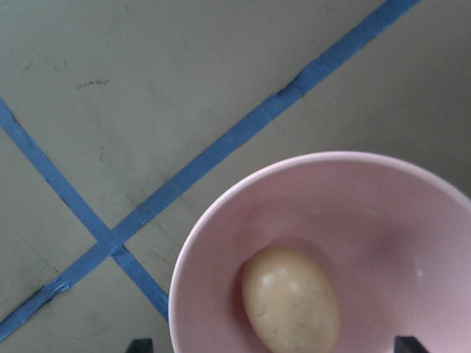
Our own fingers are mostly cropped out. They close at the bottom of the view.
- The egg: does the gripper go up or down in its camera picture to point straight at it?
- For pointing at the egg, the required shift in the wrist image is up.
- How far sideways must you move the gripper to be aligned with the egg (inches)?
- Seen from the wrist camera, the egg is offset from the fingertips by 0.3 inches to the right.
- How much approach distance remains between the fingertips and the egg (inches)?
- Along the tool axis, the egg sits beyond the tool tip by 0.7 inches.
